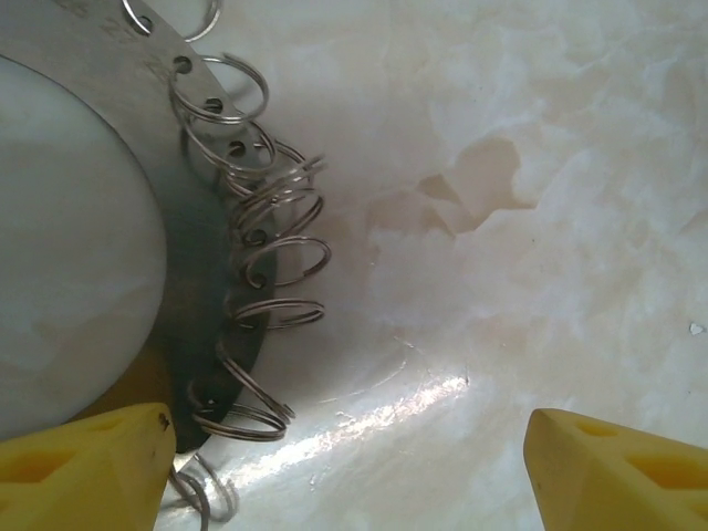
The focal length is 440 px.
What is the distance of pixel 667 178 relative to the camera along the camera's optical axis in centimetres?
17.4

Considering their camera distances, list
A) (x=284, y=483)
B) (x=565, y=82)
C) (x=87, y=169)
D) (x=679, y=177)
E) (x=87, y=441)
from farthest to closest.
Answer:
1. (x=679, y=177)
2. (x=565, y=82)
3. (x=284, y=483)
4. (x=87, y=169)
5. (x=87, y=441)

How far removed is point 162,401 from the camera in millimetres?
108

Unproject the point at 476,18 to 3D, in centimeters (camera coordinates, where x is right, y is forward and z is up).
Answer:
(4.1, 13.6, 7.9)

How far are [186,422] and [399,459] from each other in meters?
0.07

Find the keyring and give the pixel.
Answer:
[210,254]

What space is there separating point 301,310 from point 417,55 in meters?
0.08

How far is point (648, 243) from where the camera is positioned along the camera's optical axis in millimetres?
172

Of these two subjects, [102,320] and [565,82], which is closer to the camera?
[102,320]

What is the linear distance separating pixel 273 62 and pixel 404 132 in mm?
42

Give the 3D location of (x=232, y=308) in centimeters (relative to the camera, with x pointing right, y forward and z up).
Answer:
(-3.0, 11.3, -1.0)

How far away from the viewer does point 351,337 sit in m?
0.13

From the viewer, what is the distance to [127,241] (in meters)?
0.10

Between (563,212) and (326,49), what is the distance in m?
0.10

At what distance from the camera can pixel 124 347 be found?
105 mm

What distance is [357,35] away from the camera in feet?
0.40

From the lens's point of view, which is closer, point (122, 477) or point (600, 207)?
point (122, 477)

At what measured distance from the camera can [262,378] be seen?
0.386 feet
